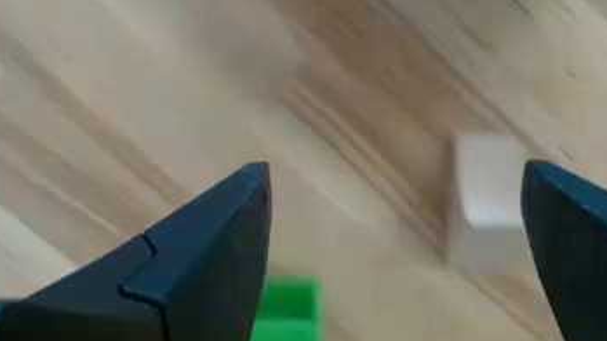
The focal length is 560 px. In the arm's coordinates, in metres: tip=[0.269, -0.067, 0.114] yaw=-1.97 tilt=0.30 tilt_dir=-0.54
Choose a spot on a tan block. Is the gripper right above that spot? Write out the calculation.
Tan block: at (487, 200)
Spot straight below the gripper: (362, 116)
Offset right in the image ≈ 0.049 m
Offset up in the image ≈ -0.031 m
Image right, in the arm's axes = (cos(yaw), sin(yaw)) = (cos(-1.97), sin(-1.97)) = (-0.389, -0.921)
Image up, in the arm's axes = (-sin(yaw), cos(yaw)) = (0.921, -0.389)
Move = offset right × image right + offset up × image up = 0.049 × (-0.389, -0.921) + (-0.031) × (0.921, -0.389) = (-0.048, -0.033) m
New position = tip + move = (0.269, -0.067) + (-0.048, -0.033) = (0.221, -0.100) m
Length of the move = √((-0.048)² + (-0.033)²) = 0.058 m
Lined up (within 0.02 m)? 0.058 ≥ 0.02, so no
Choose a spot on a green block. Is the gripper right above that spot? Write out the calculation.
Green block: at (284, 329)
Spot straight below the gripper: (362, 116)
Offset right in the image ≈ -0.030 m
Offset up in the image ≈ -0.073 m
Image right, in the arm's axes = (cos(yaw), sin(yaw)) = (cos(-1.97), sin(-1.97)) = (-0.389, -0.921)
Image up, in the arm's axes = (-sin(yaw), cos(yaw)) = (0.921, -0.389)
Move = offset right × image right + offset up × image up = -0.030 × (-0.389, -0.921) + (-0.073) × (0.921, -0.389) = (-0.056, 0.056) m
New position = tip + move = (0.269, -0.067) + (-0.056, 0.056) = (0.213, -0.011) m
Length of the move = √((-0.056)² + 0.056²) = 0.079 m
Lined up (within 0.02 m)? 0.079 ≥ 0.02, so no
